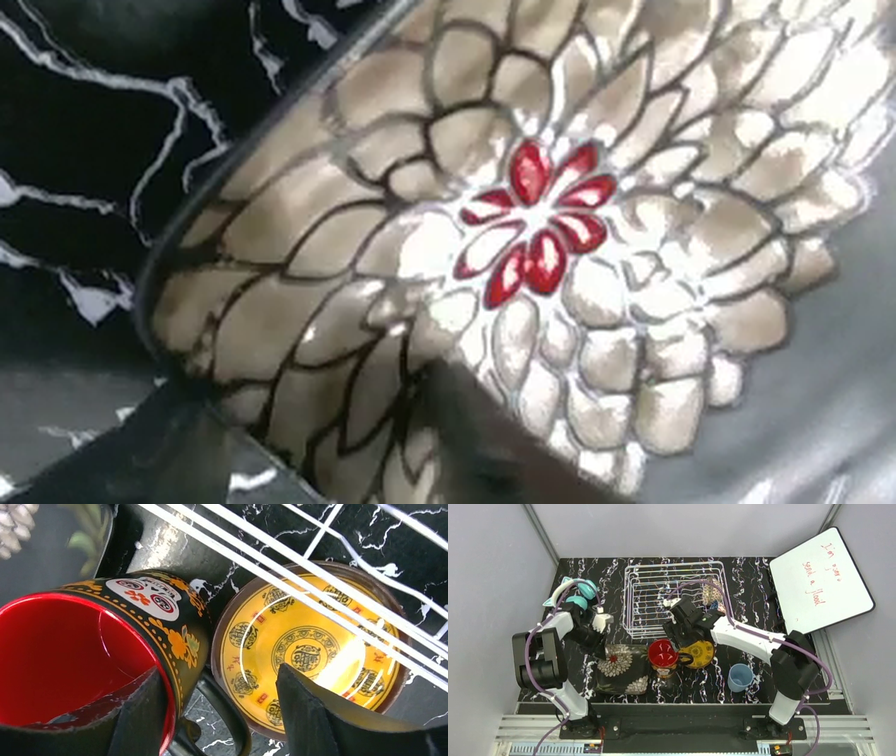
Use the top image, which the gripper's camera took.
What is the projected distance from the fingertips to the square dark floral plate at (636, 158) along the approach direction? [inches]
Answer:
I'd say 0.9in.
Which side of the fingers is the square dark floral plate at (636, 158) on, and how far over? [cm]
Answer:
Roughly 4.5cm right for the square dark floral plate at (636, 158).
